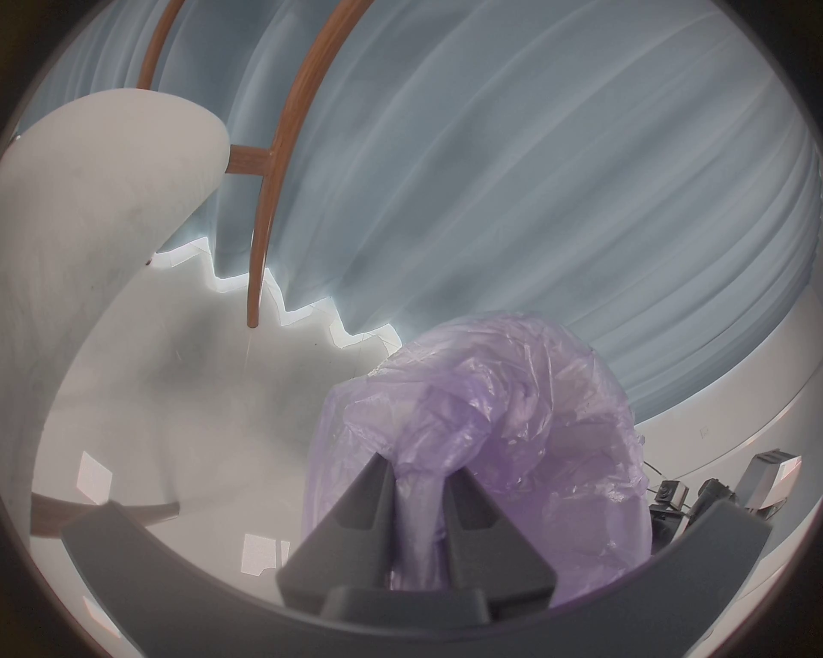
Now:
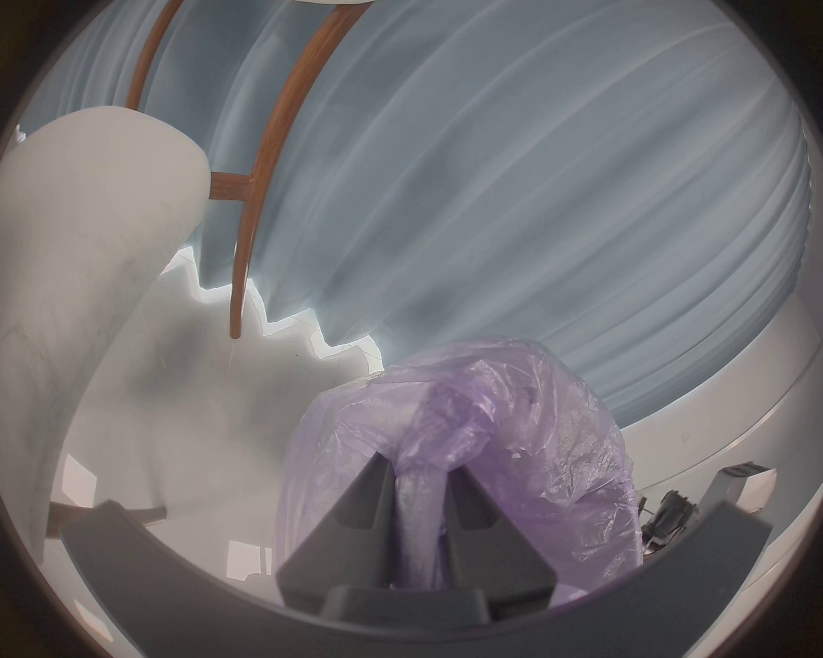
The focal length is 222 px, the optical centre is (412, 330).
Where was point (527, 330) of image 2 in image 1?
[552, 316]
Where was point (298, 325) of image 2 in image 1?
[317, 314]
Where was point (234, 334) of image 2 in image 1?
[252, 323]
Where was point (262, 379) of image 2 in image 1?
[280, 369]
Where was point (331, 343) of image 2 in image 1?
[351, 332]
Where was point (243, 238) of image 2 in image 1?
[261, 218]
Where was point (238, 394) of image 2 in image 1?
[256, 385]
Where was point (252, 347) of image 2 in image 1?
[270, 337]
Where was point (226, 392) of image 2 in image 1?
[244, 383]
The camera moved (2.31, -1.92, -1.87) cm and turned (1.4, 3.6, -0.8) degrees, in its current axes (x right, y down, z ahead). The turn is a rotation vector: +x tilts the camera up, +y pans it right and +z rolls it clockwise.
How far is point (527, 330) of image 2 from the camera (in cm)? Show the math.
Match in image 1: (552, 316)
Lens distortion: too large to triangulate
Depth by eye ~ 62.3 cm
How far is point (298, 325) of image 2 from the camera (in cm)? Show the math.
Match in image 1: (317, 314)
Lens distortion: small
With the camera's turn undone = (317, 314) rotated by (-1.4, -3.6, 0.8) degrees = (300, 318)
Parallax in y = 318 - 325 = -7 px, too small to triangulate
Depth by eye ~ 59.2 cm
